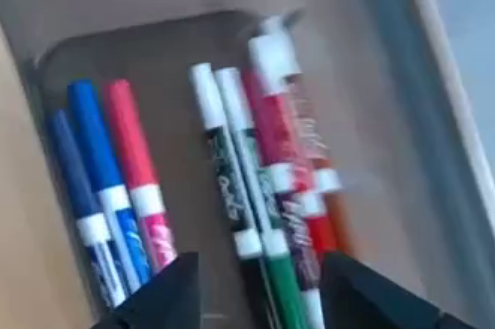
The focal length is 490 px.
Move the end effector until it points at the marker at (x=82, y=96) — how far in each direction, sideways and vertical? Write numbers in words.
Left sixty-seven millimetres / up twenty-one millimetres
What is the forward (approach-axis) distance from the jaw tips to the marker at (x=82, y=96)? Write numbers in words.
One hundred seven millimetres
